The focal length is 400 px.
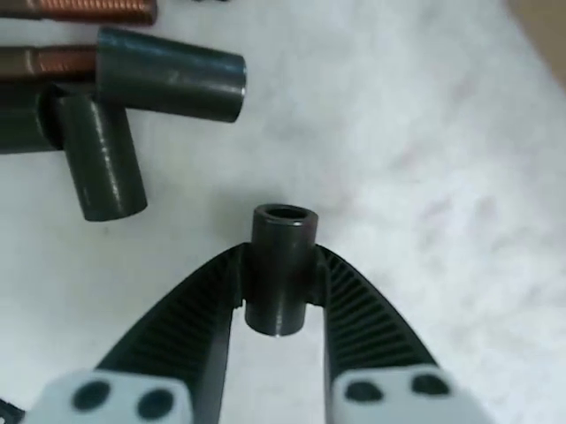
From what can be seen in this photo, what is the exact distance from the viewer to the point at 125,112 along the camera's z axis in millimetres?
132

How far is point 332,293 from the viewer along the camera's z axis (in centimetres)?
11.0

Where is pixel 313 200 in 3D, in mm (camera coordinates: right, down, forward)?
(9, -5, 157)

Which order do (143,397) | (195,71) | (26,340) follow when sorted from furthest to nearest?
1. (26,340)
2. (195,71)
3. (143,397)

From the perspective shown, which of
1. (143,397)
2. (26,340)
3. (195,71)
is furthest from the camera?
(26,340)

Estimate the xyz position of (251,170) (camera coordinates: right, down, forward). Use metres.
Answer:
(-0.015, -0.016, 0.152)

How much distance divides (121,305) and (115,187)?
5.8cm

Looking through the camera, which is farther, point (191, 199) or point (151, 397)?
point (191, 199)

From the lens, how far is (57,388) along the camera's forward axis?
0.076 metres

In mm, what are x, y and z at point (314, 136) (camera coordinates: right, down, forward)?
(9, -29, 150)

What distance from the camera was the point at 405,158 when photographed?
0.504 feet

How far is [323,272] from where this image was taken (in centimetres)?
12.3

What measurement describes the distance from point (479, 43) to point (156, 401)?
14.7 centimetres

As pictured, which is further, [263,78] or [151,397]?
[263,78]

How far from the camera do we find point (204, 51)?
0.393ft

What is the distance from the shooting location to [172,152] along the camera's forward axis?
0.480 feet

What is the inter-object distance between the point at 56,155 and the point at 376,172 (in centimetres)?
11.8

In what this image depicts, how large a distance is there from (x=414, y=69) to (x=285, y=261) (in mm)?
83

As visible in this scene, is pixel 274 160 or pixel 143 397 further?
pixel 274 160

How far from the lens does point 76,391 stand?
7.5cm

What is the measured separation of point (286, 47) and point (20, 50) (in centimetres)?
8.3

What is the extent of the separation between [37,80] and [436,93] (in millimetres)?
134

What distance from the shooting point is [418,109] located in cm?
14.8
